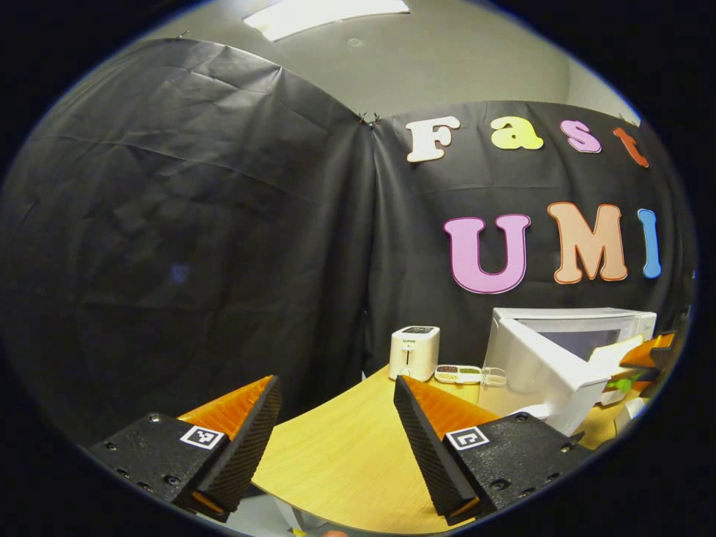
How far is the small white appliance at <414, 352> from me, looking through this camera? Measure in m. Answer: Looking through the camera, the small white appliance at <414, 352> is about 0.588 meters away.
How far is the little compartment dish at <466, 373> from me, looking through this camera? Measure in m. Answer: Looking through the camera, the little compartment dish at <466, 373> is about 0.618 meters away.
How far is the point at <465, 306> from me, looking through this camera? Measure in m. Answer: Looking through the camera, the point at <465, 306> is about 0.777 meters away.
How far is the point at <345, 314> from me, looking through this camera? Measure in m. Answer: Looking through the camera, the point at <345, 314> is about 0.802 meters away.
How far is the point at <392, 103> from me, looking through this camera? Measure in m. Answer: Looking through the camera, the point at <392, 103> is about 1.092 meters away.
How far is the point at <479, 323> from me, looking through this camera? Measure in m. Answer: Looking through the camera, the point at <479, 323> is about 0.737 meters away.
